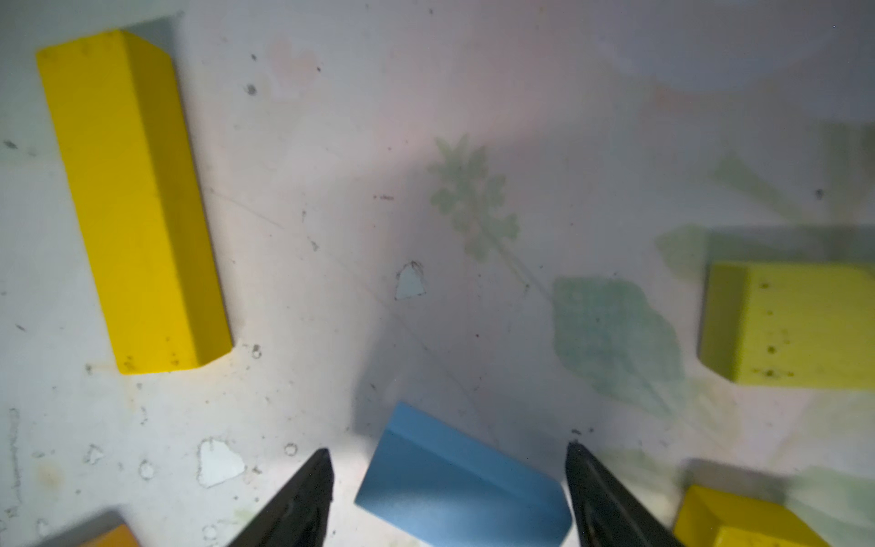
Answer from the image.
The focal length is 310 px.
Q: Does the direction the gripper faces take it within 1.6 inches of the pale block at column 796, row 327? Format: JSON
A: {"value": false}
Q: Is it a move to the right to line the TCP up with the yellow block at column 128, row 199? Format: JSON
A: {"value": false}
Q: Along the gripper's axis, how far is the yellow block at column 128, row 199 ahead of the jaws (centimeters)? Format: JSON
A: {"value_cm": 2.6}
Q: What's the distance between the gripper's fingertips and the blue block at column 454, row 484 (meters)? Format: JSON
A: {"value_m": 0.008}
